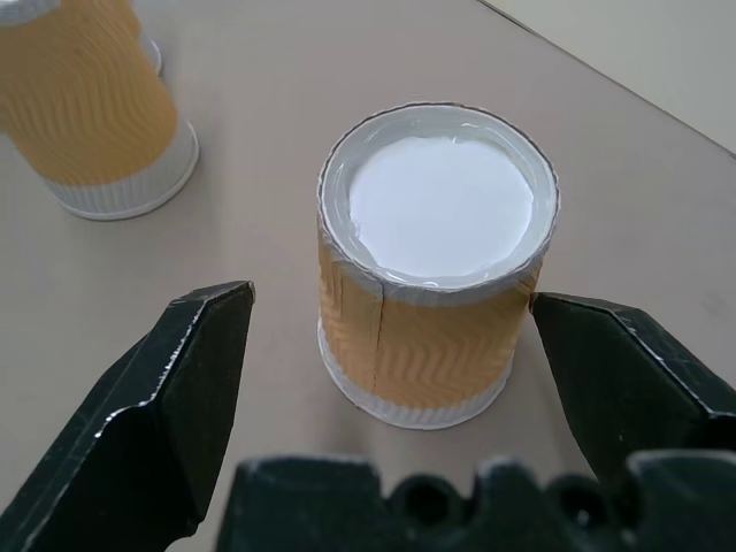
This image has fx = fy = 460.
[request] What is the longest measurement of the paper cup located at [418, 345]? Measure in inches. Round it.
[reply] 4
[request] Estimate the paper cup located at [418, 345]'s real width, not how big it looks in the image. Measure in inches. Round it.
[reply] 2
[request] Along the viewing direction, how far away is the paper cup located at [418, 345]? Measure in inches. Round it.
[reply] 4
